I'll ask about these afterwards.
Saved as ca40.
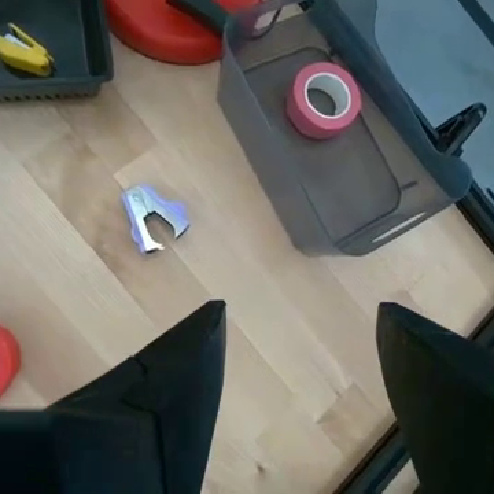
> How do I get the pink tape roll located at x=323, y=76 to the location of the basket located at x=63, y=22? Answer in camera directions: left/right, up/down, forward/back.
Left by 21.5 cm, up by 3.3 cm and back by 2.9 cm
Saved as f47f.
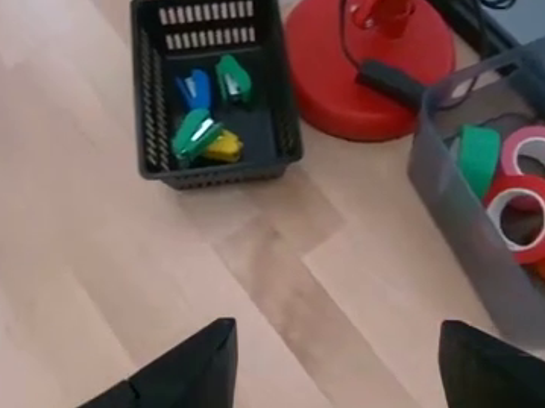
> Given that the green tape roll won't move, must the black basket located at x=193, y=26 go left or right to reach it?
Right
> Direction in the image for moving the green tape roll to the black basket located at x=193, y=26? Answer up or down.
Up
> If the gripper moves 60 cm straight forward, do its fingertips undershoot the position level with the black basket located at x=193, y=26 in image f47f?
No
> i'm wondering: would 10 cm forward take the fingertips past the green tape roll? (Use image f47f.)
No
